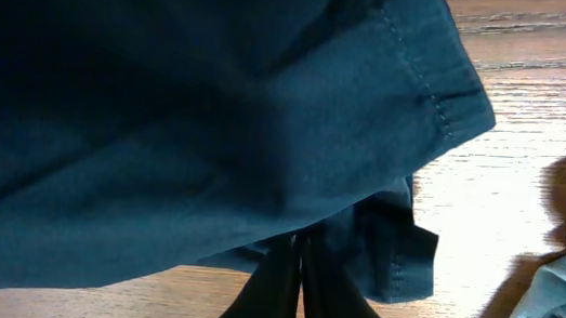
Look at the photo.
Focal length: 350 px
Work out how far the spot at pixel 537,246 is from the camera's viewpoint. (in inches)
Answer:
5.1 in
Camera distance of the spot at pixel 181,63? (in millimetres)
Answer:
118 mm
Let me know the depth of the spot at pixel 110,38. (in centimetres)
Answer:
11.6 cm
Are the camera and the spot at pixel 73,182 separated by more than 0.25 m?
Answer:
no
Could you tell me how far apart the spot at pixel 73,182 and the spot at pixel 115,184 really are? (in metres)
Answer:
0.018 m
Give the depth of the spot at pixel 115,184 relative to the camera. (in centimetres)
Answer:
14.0 cm
